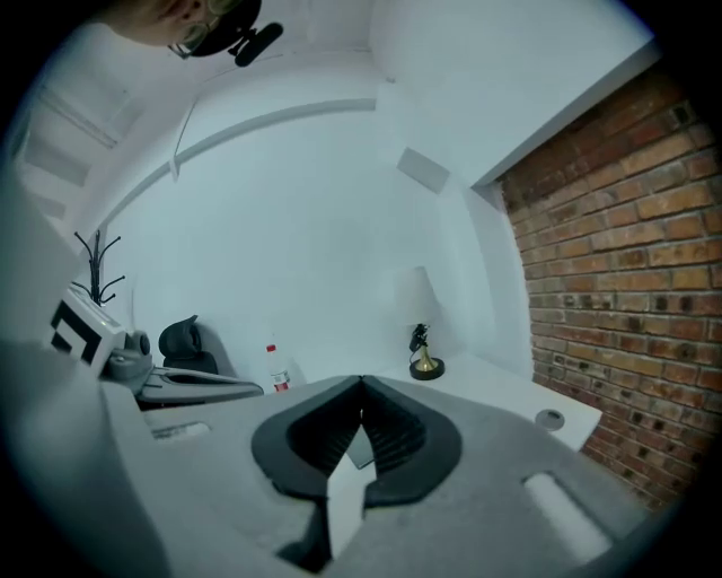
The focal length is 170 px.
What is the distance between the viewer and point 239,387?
0.385 ft

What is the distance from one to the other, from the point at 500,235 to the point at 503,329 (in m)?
0.395

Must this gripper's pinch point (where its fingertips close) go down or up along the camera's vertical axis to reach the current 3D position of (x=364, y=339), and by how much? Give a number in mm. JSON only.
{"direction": "down", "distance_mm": 155}

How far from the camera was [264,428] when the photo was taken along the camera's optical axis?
4.4 centimetres

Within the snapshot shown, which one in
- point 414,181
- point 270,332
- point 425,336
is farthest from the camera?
point 414,181

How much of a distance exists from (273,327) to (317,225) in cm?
47.1

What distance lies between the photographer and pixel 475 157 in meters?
0.491

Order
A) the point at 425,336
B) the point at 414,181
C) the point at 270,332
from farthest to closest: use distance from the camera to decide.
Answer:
the point at 414,181 → the point at 270,332 → the point at 425,336

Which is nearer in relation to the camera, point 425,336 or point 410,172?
point 425,336

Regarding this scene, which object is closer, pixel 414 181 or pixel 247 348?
pixel 247 348

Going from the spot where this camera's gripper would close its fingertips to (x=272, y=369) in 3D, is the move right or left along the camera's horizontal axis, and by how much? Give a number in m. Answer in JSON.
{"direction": "left", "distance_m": 0.316}

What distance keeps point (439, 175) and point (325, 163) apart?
21.20 inches

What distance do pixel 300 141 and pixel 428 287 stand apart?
0.959 metres

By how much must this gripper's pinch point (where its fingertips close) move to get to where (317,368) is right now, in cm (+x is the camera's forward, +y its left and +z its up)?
(54.9, 17.6, -28.0)

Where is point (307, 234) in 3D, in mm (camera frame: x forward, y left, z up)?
(684, 230, 229)

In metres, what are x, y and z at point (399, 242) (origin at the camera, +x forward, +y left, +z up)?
(0.712, -0.165, 0.200)

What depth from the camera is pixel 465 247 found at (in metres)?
0.663

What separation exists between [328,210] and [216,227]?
0.567m

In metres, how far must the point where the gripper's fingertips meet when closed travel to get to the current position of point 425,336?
0.547

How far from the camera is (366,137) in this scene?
736mm

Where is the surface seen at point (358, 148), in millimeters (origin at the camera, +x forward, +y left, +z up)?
(728, 18, 717)

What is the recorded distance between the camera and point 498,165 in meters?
0.426

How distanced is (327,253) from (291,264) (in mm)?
158

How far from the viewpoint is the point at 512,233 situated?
57.9cm

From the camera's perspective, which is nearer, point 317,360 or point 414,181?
point 317,360

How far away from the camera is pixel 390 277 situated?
27.54 inches

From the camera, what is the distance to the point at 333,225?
695 mm
